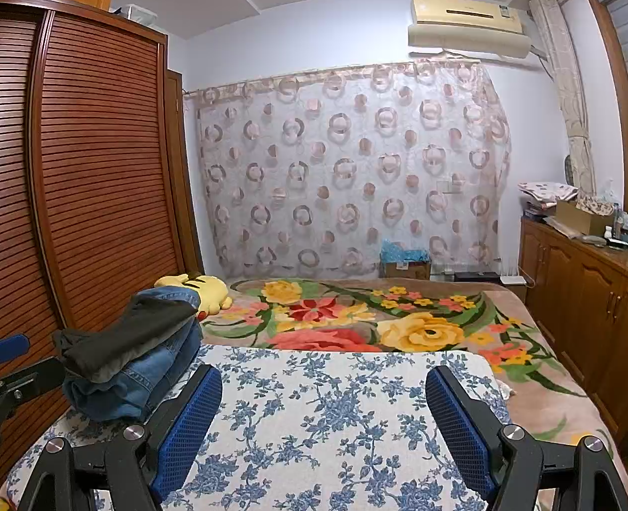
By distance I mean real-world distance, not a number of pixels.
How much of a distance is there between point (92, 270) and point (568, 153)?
2905 millimetres

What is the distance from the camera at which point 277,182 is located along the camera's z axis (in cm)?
222.7

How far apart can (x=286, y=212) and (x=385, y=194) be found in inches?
28.37

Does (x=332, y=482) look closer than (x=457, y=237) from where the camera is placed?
Yes

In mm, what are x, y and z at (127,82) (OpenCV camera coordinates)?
(-789, -761, 1000)

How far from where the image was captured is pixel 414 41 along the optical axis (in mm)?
1683

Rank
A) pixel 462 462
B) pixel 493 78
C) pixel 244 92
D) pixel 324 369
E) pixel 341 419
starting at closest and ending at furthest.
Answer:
pixel 462 462, pixel 341 419, pixel 324 369, pixel 493 78, pixel 244 92

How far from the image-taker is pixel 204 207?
7.866 feet

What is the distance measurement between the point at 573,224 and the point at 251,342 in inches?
69.72

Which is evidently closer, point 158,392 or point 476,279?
point 158,392

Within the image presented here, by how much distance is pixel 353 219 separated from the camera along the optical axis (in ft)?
7.184

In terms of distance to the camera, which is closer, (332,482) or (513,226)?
(332,482)

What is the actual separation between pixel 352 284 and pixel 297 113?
1.308 metres

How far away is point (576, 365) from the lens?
1120mm

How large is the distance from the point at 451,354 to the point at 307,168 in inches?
74.04

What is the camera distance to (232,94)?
2.100m

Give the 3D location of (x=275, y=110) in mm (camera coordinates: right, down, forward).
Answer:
(-279, -1055, 2085)

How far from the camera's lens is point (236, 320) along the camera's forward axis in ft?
3.898

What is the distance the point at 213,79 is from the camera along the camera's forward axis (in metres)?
2.121

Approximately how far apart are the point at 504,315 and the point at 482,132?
4.466ft

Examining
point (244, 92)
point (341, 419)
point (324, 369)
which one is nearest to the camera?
point (341, 419)

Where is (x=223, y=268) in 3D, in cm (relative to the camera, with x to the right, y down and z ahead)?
(-74.3, 10.0, 250.4)

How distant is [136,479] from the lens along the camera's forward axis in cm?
5.5
